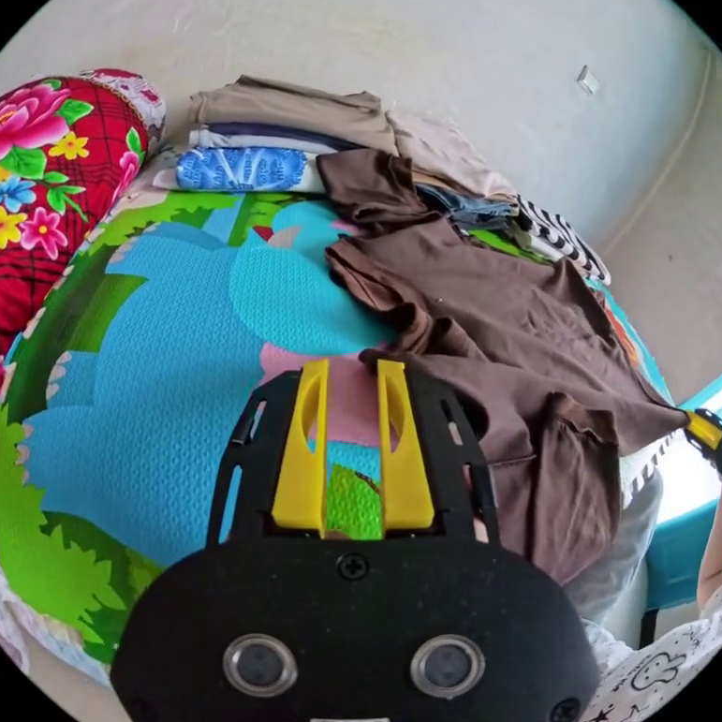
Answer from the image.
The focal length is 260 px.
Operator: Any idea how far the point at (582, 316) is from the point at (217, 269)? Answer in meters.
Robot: Best guess: 0.838 m.
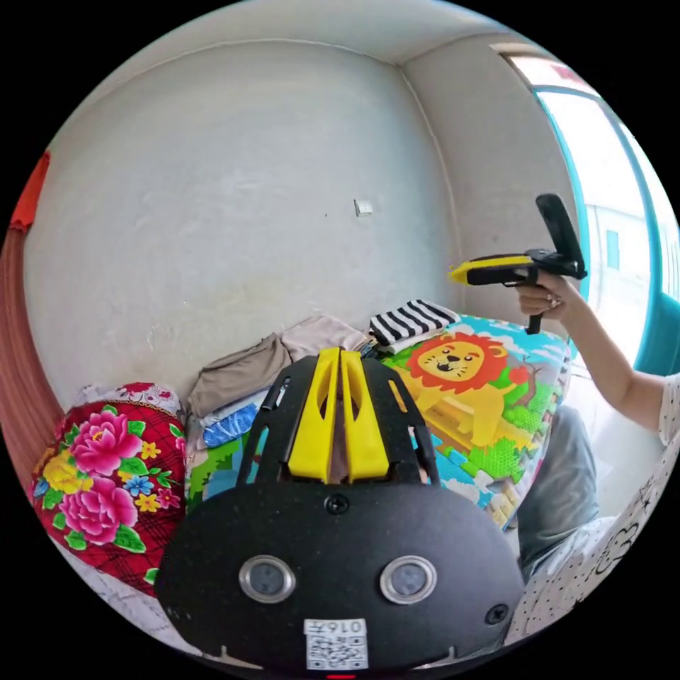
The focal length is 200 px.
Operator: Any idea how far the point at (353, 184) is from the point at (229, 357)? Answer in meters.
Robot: Best guess: 1.393 m.
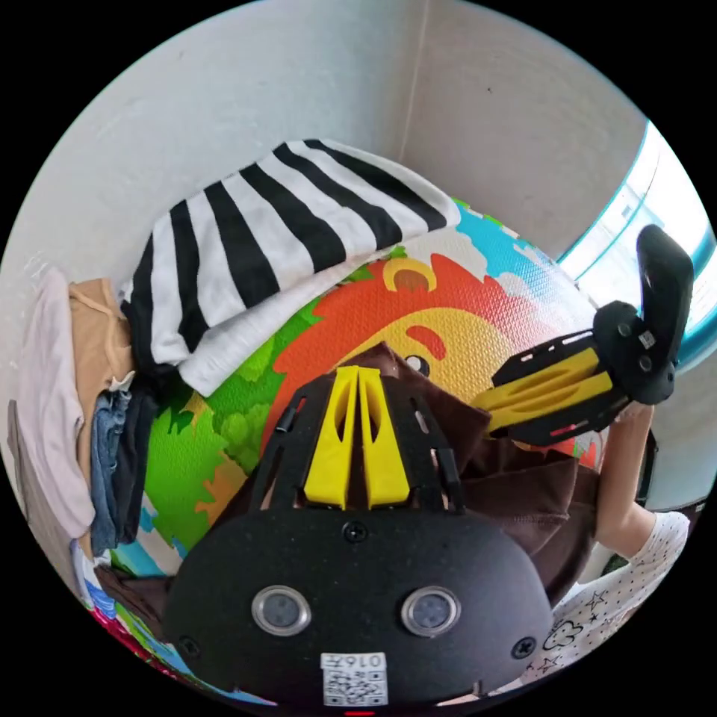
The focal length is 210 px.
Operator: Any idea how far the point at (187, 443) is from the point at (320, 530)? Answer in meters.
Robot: Best guess: 0.180 m.
